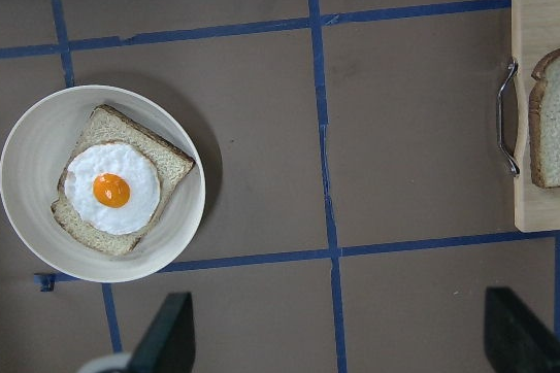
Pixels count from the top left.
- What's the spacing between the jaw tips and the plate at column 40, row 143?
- About 41.3 cm
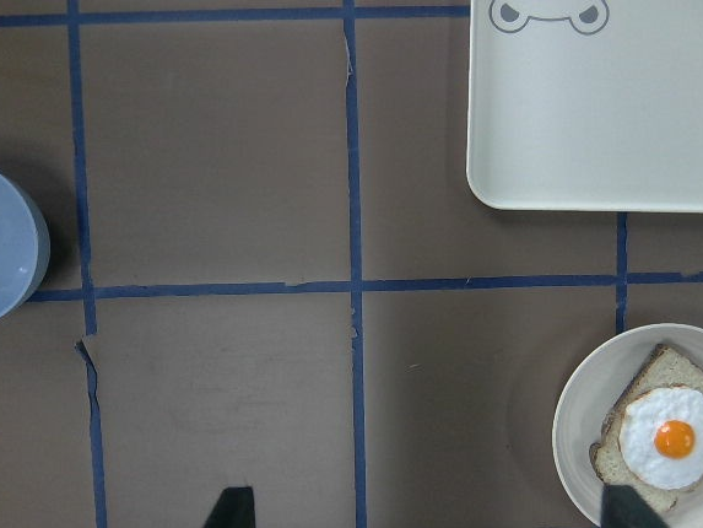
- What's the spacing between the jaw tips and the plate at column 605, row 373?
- About 40.6 cm
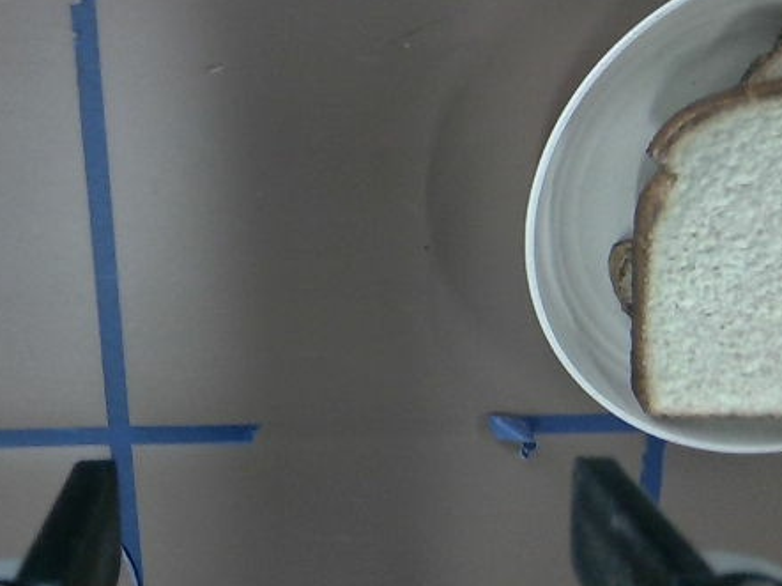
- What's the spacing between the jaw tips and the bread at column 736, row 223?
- About 21.4 cm
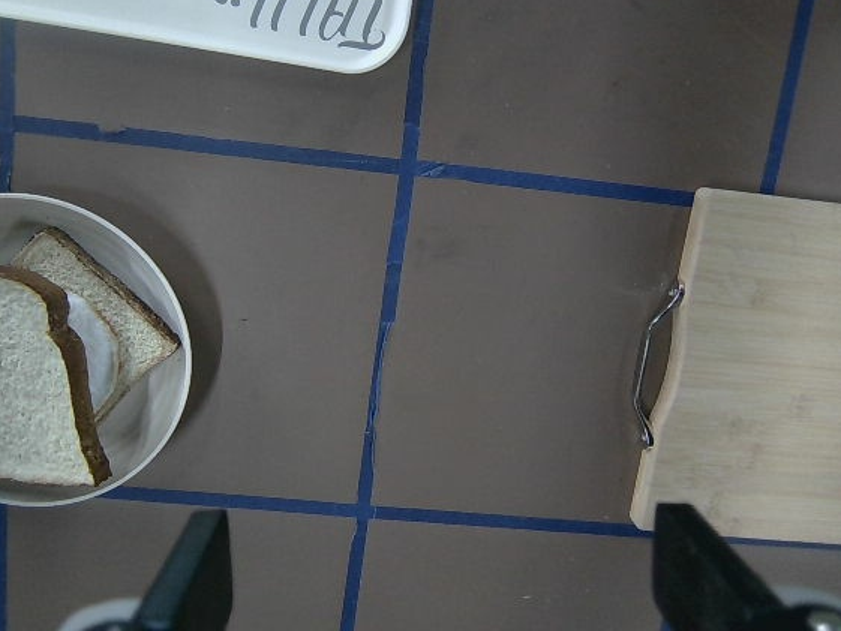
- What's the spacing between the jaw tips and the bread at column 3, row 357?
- About 33.5 cm
